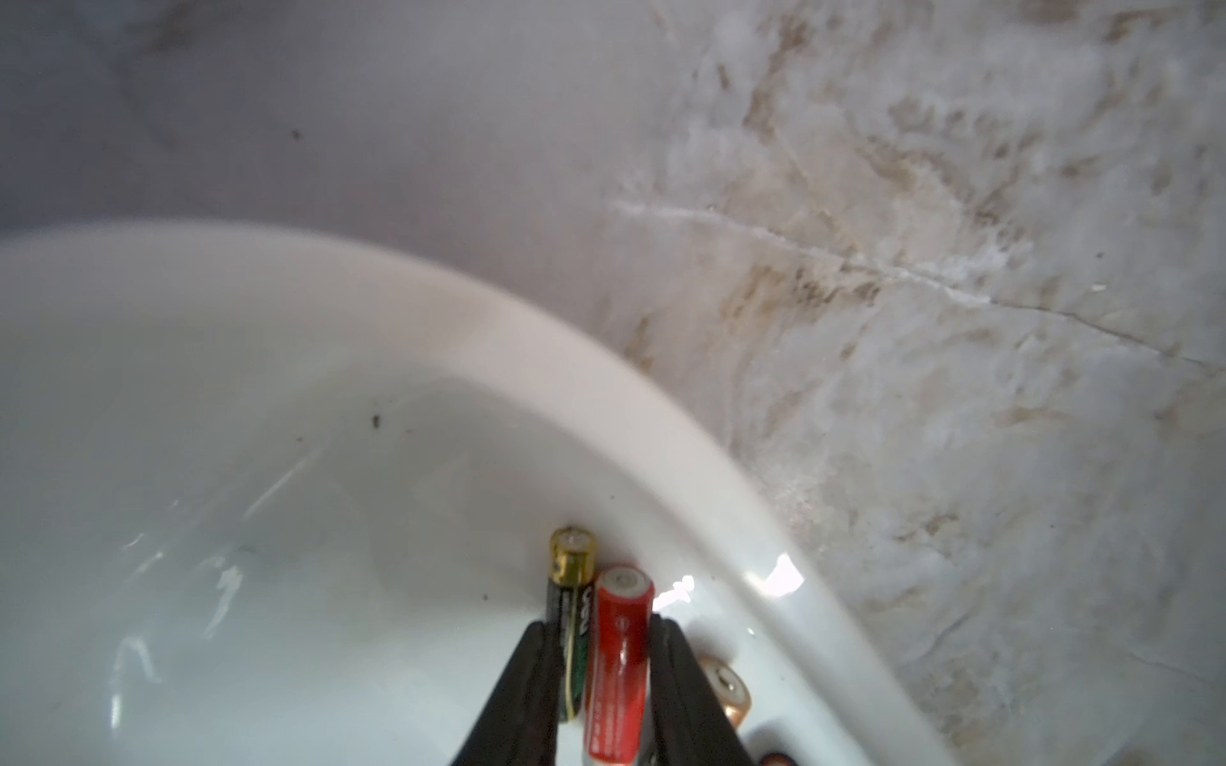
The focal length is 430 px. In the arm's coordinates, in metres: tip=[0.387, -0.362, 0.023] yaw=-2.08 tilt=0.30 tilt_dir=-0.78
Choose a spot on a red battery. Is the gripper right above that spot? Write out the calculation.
Red battery: at (622, 677)
Where the gripper would land: (606, 642)
Gap right in the image ≈ 0.003 m
Gap up in the image ≈ -0.005 m
Image right, in the arm's axes = (cos(yaw), sin(yaw)) = (cos(-2.08), sin(-2.08)) = (-0.487, -0.873)
Image up, in the arm's axes = (-sin(yaw), cos(yaw)) = (0.873, -0.487)
Move = gap right × image right + gap up × image up = 0.003 × (-0.487, -0.873) + (-0.005) × (0.873, -0.487) = (-0.006, 0.000) m
Target = tip + move = (0.387, -0.362) + (-0.006, 0.000) = (0.381, -0.362) m
Distance to move = √((-0.006)² + 0.000²) = 0.006 m
Lined up (within 0.02 m)? 0.006 < 0.02, so yes
